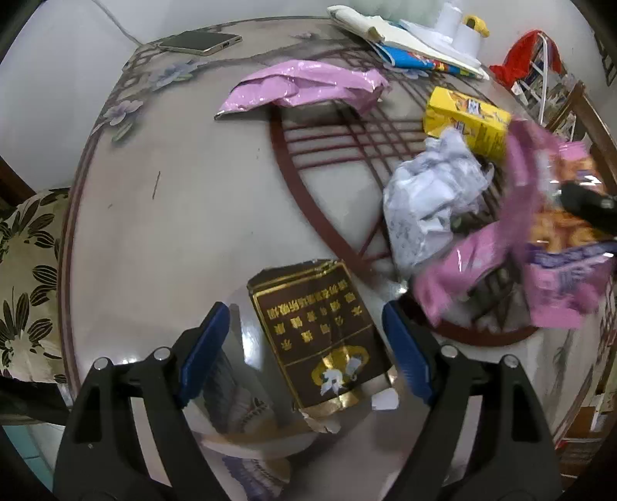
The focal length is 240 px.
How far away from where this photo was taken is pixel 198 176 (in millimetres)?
159

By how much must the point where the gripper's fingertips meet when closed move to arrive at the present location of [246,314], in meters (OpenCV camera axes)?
(-0.033, 0.006, -0.004)

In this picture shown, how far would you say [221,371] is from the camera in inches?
4.45

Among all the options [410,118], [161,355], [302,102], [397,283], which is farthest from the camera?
[410,118]

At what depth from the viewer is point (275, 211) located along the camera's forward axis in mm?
152

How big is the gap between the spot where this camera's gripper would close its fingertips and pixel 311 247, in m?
0.034

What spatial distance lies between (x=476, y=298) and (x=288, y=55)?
13.38 inches

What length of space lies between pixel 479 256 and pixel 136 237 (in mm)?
222

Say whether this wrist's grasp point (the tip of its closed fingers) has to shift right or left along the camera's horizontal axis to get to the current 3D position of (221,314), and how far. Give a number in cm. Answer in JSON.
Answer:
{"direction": "left", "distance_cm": 3.9}

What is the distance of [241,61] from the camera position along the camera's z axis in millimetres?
230

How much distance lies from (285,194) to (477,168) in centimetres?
12.7

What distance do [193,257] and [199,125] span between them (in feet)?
0.411

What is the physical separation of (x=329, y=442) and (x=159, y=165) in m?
0.232

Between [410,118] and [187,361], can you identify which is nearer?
[187,361]

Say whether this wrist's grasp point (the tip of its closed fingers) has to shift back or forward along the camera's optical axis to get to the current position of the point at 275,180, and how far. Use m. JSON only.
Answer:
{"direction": "forward", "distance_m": 0.031}

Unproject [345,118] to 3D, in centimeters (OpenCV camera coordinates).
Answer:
(3.5, -11.2, 19.4)

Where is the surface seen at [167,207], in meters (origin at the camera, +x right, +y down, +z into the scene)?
(-0.099, -0.024, 0.147)

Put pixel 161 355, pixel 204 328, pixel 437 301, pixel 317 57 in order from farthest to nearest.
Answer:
pixel 317 57 → pixel 437 301 → pixel 204 328 → pixel 161 355

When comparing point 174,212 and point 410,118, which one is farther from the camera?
point 410,118

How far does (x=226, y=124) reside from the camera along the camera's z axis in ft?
0.592

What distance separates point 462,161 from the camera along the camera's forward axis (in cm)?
11.3

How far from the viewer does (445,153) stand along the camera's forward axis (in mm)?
116

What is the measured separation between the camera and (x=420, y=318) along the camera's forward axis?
133 mm

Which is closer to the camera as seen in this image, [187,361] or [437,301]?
[187,361]

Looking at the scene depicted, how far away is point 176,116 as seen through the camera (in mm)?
184

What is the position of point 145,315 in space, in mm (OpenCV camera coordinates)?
(-101, 46, 119)

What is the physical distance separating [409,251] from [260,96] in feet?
0.516
